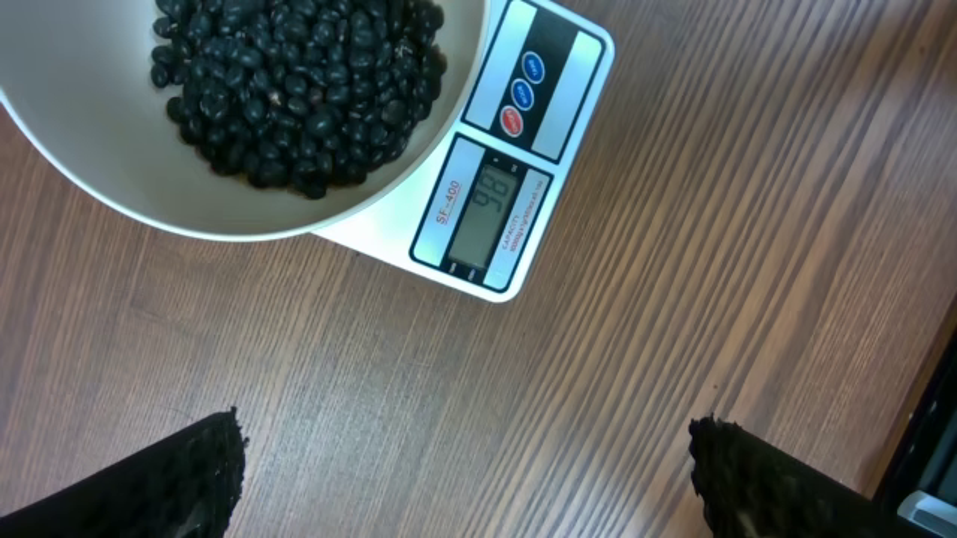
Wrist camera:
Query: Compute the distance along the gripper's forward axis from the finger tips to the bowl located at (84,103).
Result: 11.9 centimeters
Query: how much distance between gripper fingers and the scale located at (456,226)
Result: 16.5 centimeters
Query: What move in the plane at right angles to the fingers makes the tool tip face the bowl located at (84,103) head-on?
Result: 14.8 centimeters to the left, then 4.9 centimeters up
